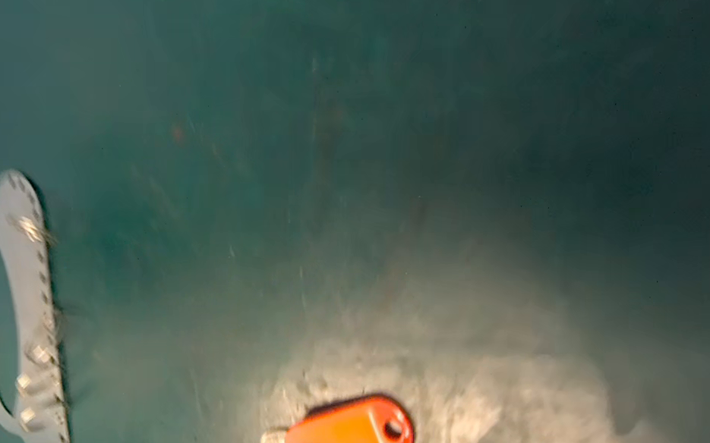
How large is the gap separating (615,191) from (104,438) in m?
0.241

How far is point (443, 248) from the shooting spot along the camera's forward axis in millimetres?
163

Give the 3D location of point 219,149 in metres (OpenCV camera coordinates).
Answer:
(-0.053, -0.027, 0.192)

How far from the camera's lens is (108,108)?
0.701 feet

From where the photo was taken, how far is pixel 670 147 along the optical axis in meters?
0.137

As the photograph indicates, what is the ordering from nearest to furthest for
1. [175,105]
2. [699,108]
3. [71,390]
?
[699,108] < [175,105] < [71,390]

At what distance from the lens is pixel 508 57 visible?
149 mm

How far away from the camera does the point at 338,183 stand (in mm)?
174

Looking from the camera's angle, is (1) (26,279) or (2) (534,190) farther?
(1) (26,279)

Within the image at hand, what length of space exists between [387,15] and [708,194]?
0.096m

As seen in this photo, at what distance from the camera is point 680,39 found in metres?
0.134

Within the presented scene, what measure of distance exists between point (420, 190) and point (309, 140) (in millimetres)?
42

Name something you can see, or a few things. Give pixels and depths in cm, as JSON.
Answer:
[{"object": "keys", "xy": [348, 441], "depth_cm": 18.2}]

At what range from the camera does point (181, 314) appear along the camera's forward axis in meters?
0.210

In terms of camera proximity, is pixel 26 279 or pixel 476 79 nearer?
pixel 476 79

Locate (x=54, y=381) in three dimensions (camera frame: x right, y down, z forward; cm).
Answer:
(-15.8, 7.8, 25.0)

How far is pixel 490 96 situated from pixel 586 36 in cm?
2.7

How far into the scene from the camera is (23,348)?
25.9 cm
